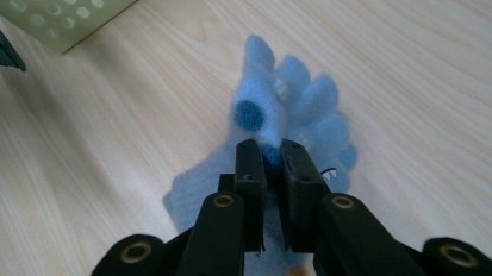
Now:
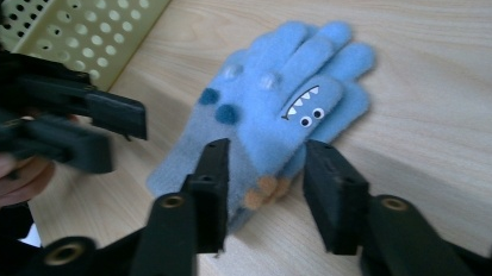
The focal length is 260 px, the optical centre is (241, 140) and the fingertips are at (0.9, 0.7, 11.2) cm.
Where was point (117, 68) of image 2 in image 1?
[83, 33]
